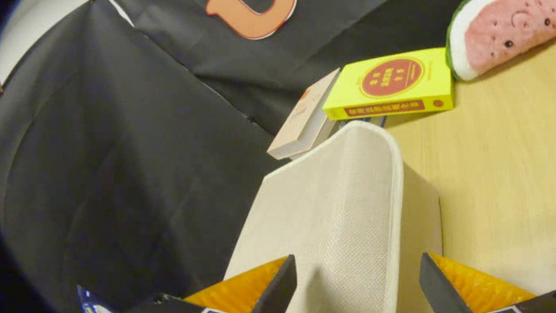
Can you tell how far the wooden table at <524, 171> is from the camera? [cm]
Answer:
About 19.1 cm
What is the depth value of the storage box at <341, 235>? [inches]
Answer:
About 6.4 in
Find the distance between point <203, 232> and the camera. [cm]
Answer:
About 91.5 cm
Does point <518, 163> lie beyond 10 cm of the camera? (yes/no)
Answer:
Yes
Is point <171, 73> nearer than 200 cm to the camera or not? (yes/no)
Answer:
Yes
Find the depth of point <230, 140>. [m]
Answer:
About 1.048 m
